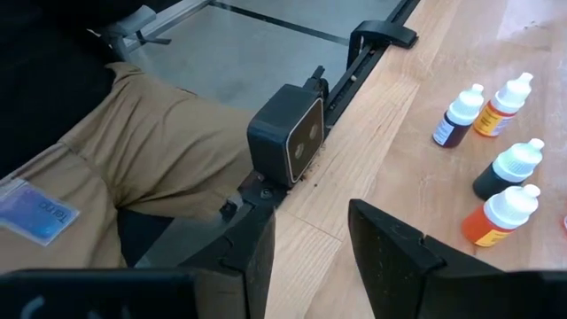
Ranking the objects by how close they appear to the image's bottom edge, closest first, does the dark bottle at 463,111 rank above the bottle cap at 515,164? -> No.
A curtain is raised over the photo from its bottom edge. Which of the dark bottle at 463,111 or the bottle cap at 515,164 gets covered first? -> The bottle cap.
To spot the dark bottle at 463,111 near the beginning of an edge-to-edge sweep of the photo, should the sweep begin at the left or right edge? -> Right.
